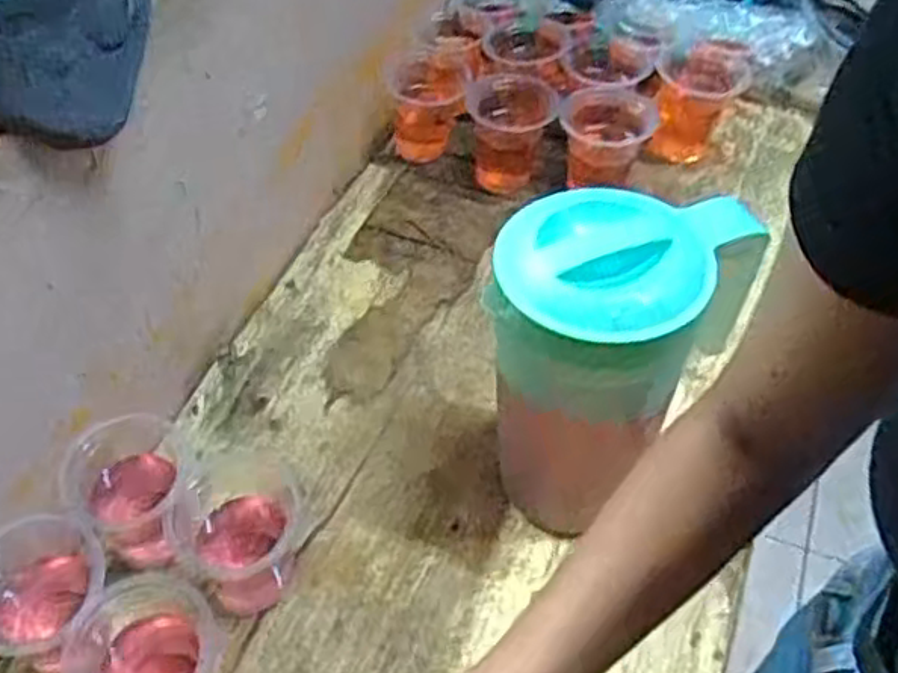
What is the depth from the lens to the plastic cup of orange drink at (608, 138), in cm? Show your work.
Edges: (608, 88), (608, 186)
Real size across the view: about 9.6 cm
Size in pixels = 186 - 88 = 98 px
Focal length: about 910 px
Distance from the camera = focal length * real size / size in pixels = 910 * 9.6 / 98 = 89.1 cm
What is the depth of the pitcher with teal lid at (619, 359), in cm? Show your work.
Edges: (738, 200), (511, 503)
Real size across the view: about 24.8 cm
Size in pixels = sqrt((738 - 511)^2 + (503 - 200)^2) = 379 px
Distance from the camera = focal length * real size / size in pixels = 910 * 24.8 / 379 = 59.5 cm
